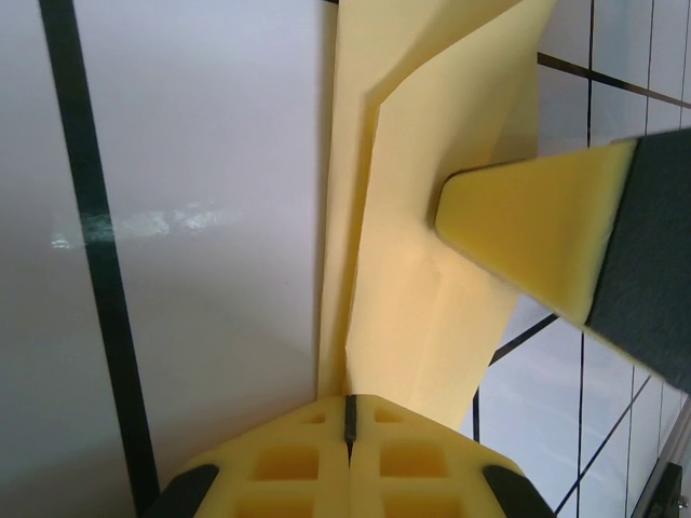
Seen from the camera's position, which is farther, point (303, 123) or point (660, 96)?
point (660, 96)

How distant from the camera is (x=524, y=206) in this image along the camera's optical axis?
0.290 feet

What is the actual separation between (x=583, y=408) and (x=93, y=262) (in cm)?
23.6

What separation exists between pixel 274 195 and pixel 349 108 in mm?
26

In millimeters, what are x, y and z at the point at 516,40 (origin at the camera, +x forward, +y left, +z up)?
(120, -49, 63)

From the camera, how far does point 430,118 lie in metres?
0.10

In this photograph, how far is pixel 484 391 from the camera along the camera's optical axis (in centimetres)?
14.2

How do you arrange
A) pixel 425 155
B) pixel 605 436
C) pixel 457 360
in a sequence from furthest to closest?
pixel 605 436 → pixel 457 360 → pixel 425 155

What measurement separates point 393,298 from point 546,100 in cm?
10.8

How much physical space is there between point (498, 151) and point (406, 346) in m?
0.07

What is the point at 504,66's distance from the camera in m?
0.12

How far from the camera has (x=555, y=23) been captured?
157 millimetres

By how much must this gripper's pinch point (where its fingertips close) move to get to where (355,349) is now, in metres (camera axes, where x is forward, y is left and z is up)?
(0.003, -0.001, 0.014)

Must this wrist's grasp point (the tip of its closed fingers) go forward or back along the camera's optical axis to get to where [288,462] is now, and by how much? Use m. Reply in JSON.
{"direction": "back", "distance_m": 0.022}

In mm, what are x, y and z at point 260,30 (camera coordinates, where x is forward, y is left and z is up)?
(75, 15, 41)

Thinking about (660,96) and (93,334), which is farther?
(660,96)

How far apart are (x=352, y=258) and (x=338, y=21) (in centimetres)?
4.8

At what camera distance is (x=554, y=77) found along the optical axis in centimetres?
16.0

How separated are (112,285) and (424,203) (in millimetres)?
71

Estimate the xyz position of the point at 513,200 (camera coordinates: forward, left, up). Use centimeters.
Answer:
(9.0, -3.6, 1.3)

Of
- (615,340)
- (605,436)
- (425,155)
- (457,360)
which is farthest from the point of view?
(605,436)

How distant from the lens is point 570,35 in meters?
0.17

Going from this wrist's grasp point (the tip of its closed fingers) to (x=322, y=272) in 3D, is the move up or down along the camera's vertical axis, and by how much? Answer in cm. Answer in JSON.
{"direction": "up", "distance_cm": 3.2}

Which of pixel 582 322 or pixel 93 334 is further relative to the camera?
pixel 582 322

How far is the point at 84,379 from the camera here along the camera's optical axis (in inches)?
2.39

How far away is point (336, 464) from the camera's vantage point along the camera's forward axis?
2.52 inches

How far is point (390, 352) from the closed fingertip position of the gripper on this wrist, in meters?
0.02
